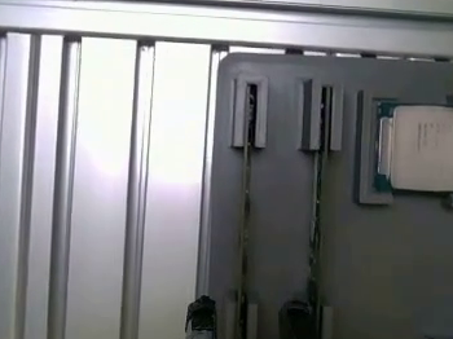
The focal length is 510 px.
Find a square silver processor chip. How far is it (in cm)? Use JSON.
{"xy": [429, 142], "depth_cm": 24.9}
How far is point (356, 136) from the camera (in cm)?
25.8
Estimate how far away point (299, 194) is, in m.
0.26
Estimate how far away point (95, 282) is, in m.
0.27
